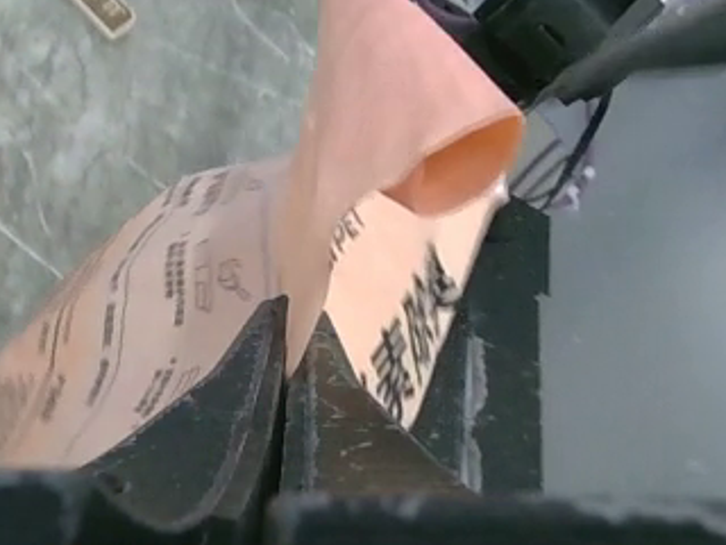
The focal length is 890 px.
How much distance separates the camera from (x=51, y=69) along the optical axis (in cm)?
43.8

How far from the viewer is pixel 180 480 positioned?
0.079 m

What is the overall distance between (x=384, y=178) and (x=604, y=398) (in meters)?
0.435

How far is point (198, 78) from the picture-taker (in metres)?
0.492

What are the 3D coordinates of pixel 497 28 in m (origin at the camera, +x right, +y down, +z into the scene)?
(0.078, -0.141, 0.509)

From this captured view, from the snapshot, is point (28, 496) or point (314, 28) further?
point (314, 28)

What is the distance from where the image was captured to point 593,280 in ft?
1.970

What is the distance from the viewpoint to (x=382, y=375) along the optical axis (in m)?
0.199

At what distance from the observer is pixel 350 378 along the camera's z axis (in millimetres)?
111

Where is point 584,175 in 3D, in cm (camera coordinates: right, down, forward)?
(16.1, -7.1, 65.0)

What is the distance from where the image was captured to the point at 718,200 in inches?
29.39

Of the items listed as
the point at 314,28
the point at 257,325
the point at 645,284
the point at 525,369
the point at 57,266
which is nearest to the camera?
the point at 257,325

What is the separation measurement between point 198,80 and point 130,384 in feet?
1.108

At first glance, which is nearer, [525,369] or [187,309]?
[187,309]

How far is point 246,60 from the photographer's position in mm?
519

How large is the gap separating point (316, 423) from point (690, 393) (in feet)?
1.832

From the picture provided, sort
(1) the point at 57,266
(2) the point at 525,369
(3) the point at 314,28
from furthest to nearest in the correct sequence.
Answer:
(3) the point at 314,28, (2) the point at 525,369, (1) the point at 57,266

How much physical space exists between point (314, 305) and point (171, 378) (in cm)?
4.8

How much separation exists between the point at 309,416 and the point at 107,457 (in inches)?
0.87

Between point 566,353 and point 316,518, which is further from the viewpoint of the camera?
point 566,353

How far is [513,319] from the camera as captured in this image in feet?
1.764

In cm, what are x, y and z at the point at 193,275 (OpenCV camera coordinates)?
(-3.6, 0.1, 19.0)

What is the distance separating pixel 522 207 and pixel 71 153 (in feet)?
0.987
